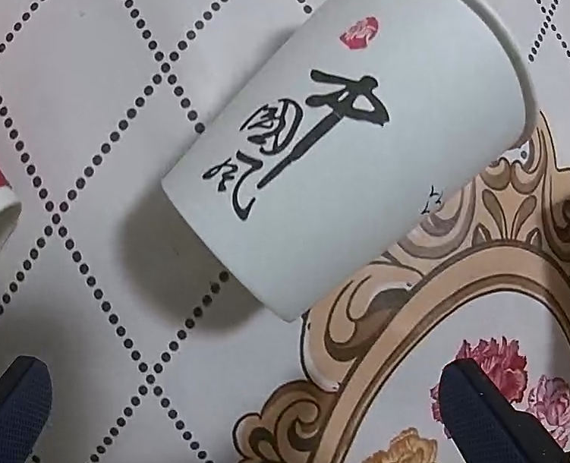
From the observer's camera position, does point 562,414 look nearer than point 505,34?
No

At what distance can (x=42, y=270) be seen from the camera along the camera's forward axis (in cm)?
14.6

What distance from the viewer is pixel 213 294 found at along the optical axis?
15.8cm

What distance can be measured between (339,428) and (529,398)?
0.095 m

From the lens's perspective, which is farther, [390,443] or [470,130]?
[390,443]

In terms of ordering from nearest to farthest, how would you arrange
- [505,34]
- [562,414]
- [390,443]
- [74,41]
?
1. [505,34]
2. [74,41]
3. [390,443]
4. [562,414]

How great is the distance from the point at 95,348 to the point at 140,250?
3.8 centimetres

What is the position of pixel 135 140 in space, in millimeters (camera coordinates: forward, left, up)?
(152, 51, 31)

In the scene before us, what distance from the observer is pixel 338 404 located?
0.551 feet

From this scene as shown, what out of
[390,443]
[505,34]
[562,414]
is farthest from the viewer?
[562,414]

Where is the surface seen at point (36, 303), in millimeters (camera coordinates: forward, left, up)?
(145, 86, -25)

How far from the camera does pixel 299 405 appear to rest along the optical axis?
0.541 ft

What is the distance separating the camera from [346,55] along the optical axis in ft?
0.340

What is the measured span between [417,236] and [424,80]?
8.3cm

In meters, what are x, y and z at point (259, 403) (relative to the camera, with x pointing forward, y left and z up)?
(0.162, 0.009, -0.062)

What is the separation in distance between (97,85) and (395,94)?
0.104m

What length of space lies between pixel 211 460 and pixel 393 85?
0.141 metres

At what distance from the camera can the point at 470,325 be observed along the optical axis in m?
0.179

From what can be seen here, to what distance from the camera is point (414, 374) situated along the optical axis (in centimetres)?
17.4

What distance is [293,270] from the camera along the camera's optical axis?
10.9cm

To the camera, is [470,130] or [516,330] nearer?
[470,130]

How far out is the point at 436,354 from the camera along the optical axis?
17.6 cm
